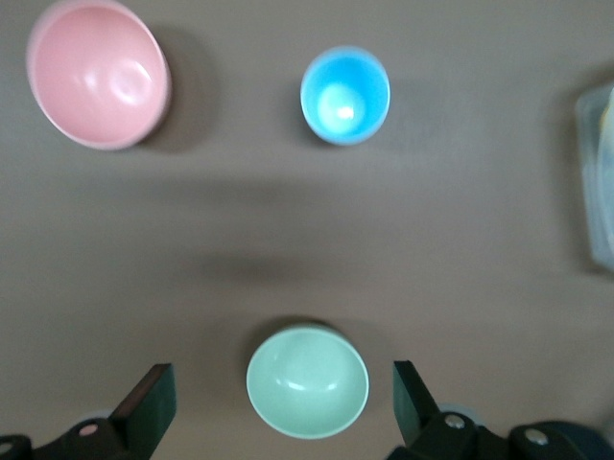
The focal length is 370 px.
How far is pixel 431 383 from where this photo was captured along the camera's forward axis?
17.85 inches

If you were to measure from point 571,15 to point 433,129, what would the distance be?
16.9 cm

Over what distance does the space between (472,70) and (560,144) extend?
0.403 ft

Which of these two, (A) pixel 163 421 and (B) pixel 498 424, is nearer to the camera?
(A) pixel 163 421

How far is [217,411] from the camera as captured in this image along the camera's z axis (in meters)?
0.481

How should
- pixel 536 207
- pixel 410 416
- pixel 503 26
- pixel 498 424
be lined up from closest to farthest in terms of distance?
pixel 410 416, pixel 503 26, pixel 536 207, pixel 498 424

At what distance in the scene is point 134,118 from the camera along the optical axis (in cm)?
40.1

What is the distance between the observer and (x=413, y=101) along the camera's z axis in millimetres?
390

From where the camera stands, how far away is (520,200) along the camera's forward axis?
40.3 centimetres

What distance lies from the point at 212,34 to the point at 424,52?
0.223 m

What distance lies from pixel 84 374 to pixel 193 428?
0.521ft

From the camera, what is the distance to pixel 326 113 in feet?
1.280

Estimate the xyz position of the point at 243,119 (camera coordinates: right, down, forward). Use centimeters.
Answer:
(-7.2, -12.3, 40.5)

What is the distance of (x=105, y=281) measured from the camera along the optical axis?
45.3cm

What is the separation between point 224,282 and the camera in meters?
0.444

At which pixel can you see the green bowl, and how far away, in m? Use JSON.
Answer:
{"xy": [307, 380], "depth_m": 0.450}

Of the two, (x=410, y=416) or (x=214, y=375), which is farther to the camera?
(x=214, y=375)

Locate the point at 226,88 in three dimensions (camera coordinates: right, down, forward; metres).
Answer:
(-0.089, -0.155, 0.400)
